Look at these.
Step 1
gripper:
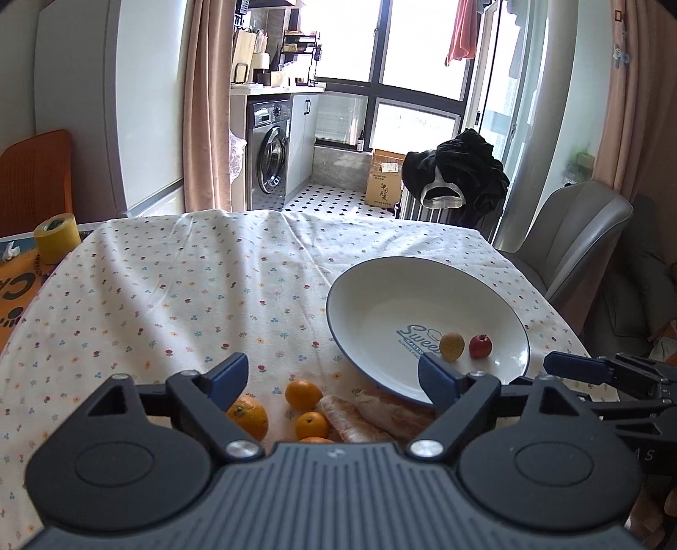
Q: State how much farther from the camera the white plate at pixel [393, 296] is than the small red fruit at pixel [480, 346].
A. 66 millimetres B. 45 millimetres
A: A.
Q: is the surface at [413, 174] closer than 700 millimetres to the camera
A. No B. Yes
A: A.
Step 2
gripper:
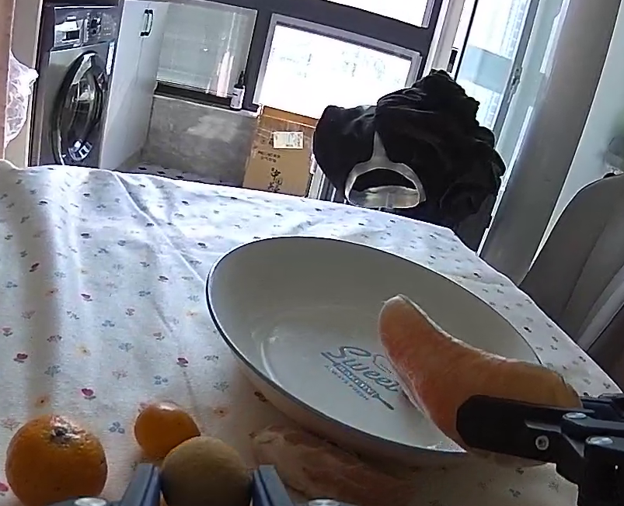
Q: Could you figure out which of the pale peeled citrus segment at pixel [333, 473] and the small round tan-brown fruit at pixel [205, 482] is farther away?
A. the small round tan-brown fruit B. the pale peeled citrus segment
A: B.
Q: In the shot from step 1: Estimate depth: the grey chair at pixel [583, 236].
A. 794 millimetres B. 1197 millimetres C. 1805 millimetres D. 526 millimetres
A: A.
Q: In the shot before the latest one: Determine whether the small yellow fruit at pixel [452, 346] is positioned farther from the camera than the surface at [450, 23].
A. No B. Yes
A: A.
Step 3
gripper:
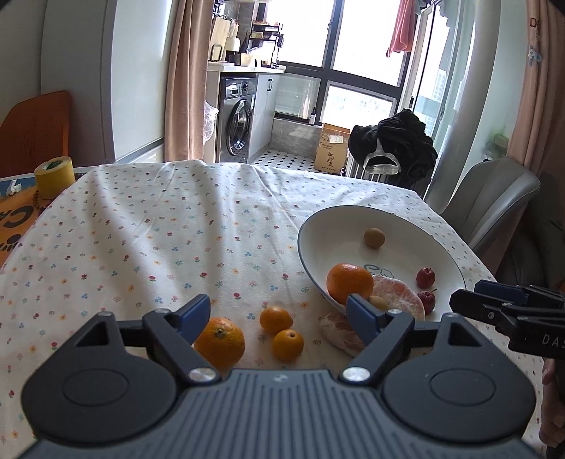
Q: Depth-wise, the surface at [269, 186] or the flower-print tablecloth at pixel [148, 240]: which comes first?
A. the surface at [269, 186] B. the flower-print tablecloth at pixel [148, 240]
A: B.
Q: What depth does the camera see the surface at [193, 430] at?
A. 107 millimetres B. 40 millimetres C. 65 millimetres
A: B.
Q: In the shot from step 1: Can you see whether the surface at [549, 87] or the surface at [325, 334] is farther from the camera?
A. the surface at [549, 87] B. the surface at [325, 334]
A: A.
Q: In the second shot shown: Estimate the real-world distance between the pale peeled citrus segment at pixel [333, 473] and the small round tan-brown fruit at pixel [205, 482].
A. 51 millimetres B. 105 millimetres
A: B.
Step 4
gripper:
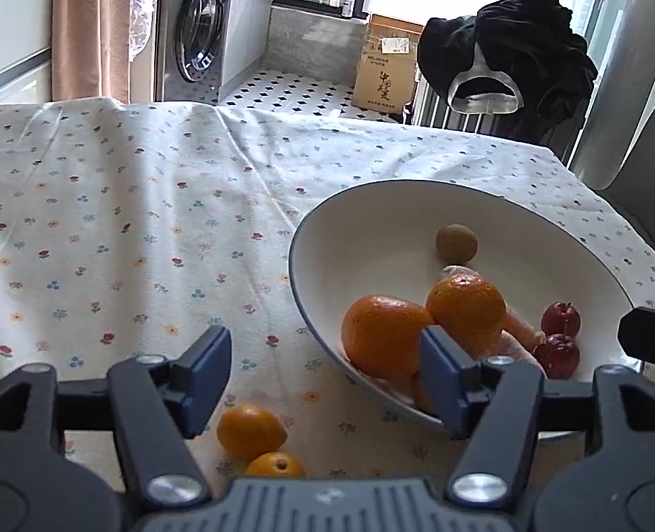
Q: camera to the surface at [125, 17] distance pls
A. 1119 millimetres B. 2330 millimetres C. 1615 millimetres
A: A.
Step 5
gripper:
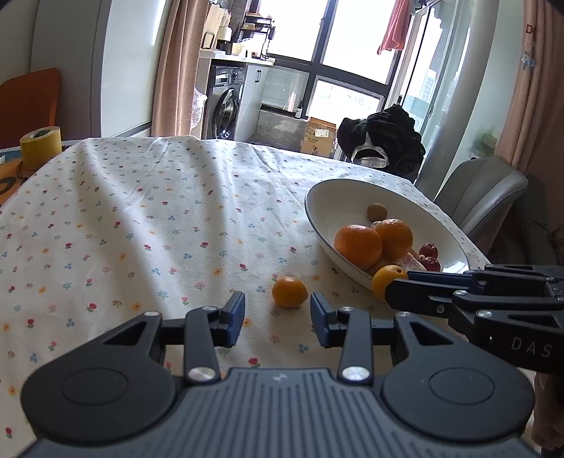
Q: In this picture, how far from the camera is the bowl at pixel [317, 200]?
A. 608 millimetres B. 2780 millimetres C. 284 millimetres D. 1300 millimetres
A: C.
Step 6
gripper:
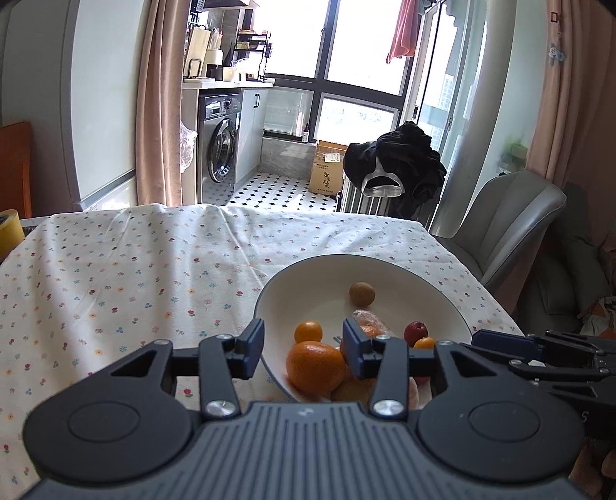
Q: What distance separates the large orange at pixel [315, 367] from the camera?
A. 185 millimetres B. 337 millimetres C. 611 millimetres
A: A.
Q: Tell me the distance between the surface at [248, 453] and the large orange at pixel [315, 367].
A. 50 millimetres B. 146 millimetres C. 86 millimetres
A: B.
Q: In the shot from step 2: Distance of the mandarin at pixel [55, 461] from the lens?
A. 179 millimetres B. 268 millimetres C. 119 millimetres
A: A.
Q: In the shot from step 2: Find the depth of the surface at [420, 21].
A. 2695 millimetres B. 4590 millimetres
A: A.
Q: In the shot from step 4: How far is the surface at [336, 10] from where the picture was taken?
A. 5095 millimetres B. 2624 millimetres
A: B.
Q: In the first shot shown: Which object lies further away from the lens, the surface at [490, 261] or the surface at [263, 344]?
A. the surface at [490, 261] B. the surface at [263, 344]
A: A.
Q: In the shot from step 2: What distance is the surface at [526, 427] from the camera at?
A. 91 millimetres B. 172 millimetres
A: B.
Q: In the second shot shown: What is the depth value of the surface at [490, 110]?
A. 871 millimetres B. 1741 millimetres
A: B.
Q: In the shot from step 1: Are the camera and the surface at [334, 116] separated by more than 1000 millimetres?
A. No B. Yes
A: B.
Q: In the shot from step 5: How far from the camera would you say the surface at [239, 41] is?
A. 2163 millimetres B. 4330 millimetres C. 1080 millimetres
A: A.
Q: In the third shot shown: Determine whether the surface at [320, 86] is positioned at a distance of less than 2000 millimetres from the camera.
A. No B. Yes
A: A.
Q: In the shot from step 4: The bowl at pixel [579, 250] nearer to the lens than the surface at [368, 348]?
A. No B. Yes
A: A.
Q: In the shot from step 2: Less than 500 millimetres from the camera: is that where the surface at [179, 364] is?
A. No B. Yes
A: B.
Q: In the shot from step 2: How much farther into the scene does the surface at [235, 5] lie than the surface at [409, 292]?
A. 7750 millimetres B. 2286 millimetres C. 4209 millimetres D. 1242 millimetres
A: B.
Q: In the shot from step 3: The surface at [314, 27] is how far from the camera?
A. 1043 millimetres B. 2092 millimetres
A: B.
